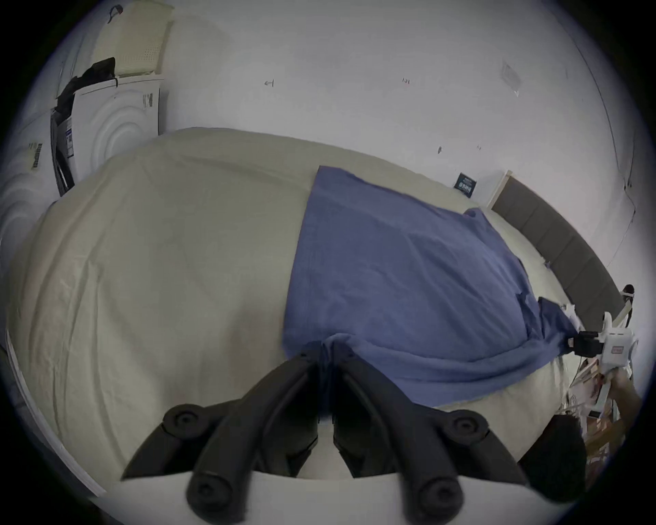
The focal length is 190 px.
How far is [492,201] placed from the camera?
101.1 cm

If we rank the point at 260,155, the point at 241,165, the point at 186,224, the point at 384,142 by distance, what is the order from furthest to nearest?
the point at 384,142 → the point at 260,155 → the point at 241,165 → the point at 186,224

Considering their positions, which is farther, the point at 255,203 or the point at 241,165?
the point at 241,165

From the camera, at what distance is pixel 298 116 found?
0.762 metres

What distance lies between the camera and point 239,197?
268mm

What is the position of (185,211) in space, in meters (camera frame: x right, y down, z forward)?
(-0.199, -0.073, 0.216)

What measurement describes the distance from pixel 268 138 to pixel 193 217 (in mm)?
648

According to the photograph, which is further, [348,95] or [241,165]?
[348,95]

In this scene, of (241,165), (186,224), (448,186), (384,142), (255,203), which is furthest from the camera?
(448,186)

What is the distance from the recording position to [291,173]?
384mm

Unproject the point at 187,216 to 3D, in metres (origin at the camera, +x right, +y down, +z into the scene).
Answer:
(-0.188, -0.063, 0.210)

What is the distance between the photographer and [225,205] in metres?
0.244

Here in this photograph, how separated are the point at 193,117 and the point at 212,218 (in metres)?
1.036

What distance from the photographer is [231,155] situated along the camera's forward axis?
40.5 cm

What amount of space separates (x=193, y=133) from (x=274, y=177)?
2.272 feet

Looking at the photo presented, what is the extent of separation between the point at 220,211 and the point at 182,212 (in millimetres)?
58

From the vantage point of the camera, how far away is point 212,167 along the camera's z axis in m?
0.331

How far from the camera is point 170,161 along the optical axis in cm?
32.9

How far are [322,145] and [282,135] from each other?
22.6 cm

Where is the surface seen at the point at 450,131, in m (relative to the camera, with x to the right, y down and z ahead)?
(0.690, -0.744, 0.780)

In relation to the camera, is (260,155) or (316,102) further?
(316,102)

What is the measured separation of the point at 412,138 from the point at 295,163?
2.584 ft

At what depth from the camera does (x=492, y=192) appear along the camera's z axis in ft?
3.309
